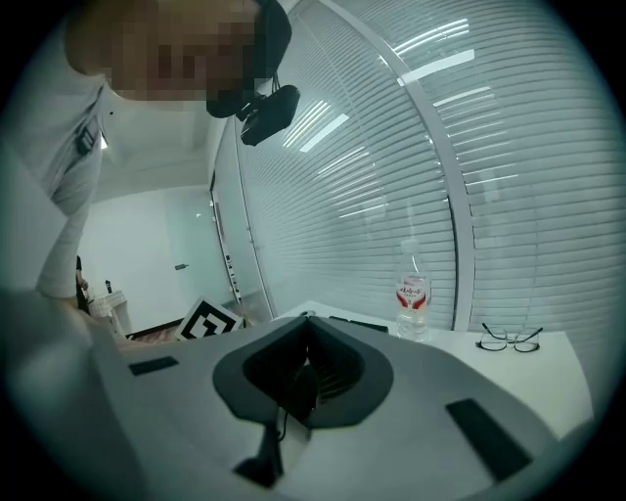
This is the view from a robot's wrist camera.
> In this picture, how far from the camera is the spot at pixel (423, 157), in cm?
About 25.9 centimeters.
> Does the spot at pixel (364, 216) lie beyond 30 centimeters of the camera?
Yes
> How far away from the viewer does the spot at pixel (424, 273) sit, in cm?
21.8 centimeters from the camera.
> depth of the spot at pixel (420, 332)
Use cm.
Roughly 22.6 centimeters from the viewpoint.
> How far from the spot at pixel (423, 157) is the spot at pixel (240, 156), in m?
About 1.196 meters.
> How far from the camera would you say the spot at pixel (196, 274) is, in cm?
Roughly 226.3 centimeters.
